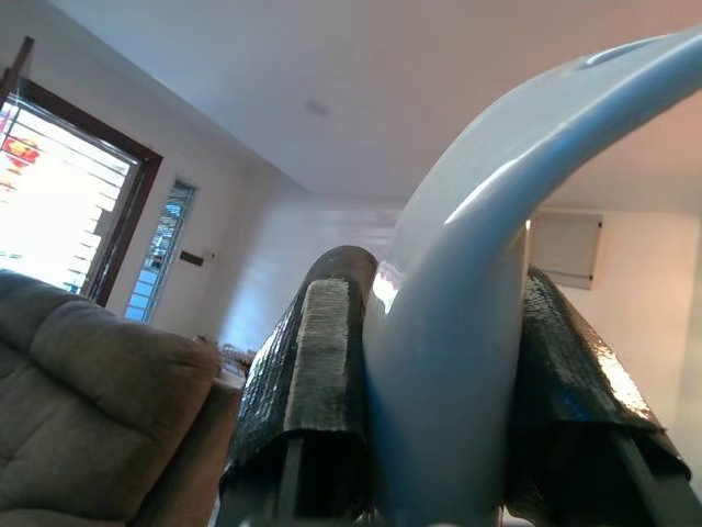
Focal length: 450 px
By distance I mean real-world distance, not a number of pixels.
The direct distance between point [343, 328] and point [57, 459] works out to 1013 mm.
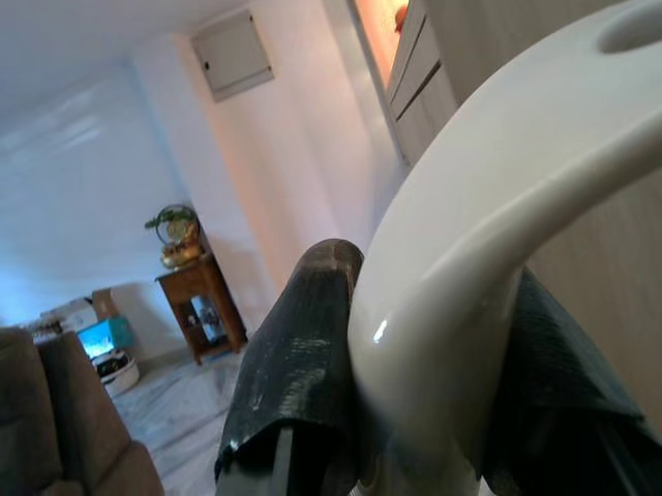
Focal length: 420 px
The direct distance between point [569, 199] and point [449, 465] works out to 42 mm.
